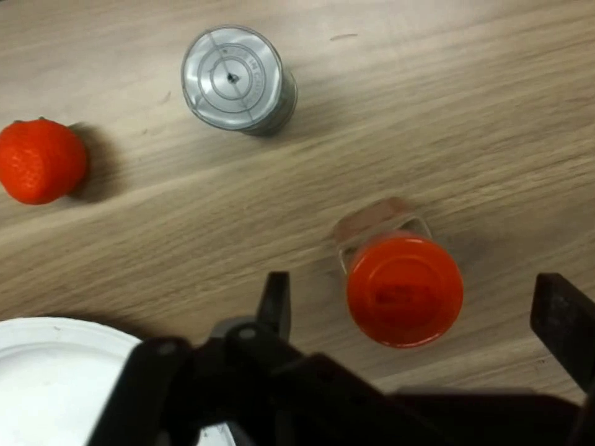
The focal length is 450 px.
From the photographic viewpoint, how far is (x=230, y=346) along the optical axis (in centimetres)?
11.2

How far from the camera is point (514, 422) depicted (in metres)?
0.085

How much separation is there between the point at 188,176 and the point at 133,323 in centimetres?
10.1

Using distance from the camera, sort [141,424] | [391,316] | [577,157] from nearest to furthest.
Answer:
1. [141,424]
2. [391,316]
3. [577,157]

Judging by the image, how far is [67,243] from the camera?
0.291 metres

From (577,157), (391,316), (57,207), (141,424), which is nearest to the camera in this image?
(141,424)

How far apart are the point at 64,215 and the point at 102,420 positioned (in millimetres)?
230

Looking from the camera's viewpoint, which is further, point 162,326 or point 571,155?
point 162,326

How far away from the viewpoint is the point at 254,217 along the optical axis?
27.7 cm

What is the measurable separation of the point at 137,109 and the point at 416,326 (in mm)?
203

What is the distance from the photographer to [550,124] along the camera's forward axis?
0.253m

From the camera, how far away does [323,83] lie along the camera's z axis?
0.857ft

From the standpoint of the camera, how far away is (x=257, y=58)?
0.200 m

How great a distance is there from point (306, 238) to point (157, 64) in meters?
0.132

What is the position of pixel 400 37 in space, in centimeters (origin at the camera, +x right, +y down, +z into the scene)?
(5.8, -10.5, 25.3)

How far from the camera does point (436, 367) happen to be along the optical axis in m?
0.282

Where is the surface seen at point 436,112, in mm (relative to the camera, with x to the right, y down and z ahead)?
(80, -64, 258)

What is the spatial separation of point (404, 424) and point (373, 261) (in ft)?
0.315

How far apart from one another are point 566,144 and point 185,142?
223mm

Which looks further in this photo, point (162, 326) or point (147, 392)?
point (162, 326)

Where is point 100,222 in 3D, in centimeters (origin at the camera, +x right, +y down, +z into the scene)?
(-12.0, -0.1, 28.6)

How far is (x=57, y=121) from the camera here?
0.279 metres

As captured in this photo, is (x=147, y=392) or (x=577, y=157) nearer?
(x=147, y=392)
